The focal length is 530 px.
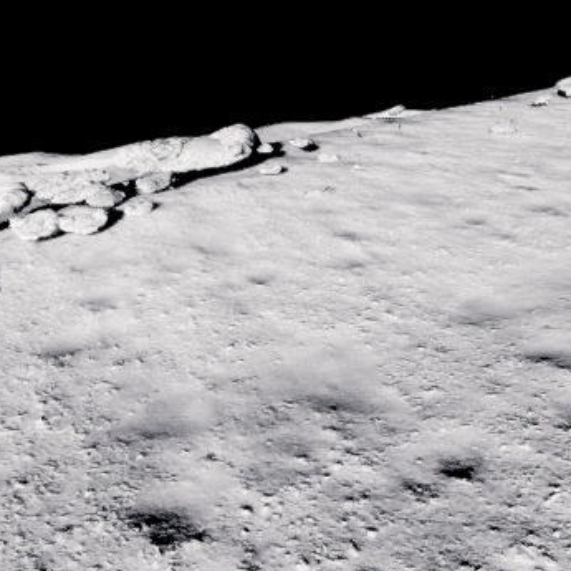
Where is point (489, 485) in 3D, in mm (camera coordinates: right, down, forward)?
(1561, 1520, 4061)

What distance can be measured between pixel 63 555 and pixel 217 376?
2394 mm

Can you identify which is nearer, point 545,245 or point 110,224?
point 545,245

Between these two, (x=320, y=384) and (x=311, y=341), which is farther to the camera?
(x=311, y=341)

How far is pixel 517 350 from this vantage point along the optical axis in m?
5.76

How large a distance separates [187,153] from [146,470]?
29.8 ft

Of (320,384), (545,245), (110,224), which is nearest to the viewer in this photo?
(320,384)

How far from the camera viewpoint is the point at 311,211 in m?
10.1

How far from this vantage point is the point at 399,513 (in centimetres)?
394

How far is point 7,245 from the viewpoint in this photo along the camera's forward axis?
31.6ft

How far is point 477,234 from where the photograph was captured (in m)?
8.75

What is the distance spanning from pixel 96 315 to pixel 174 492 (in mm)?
3627

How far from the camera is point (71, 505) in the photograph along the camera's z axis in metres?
4.33

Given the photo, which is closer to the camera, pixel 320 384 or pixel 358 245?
pixel 320 384

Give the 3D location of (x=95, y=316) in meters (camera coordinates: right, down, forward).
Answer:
(-2.55, 0.41, 7.30)

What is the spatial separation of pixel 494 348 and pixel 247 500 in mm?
3230

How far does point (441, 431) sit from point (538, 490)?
0.93m

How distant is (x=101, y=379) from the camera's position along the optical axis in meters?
6.05

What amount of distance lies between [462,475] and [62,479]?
3293 mm

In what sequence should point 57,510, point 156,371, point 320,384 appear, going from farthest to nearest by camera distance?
point 156,371, point 320,384, point 57,510

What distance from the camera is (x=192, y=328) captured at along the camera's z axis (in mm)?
6815

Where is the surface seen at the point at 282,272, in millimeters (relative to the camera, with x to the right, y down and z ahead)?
(-37, -215, 7964)

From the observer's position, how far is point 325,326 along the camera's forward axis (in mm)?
6668
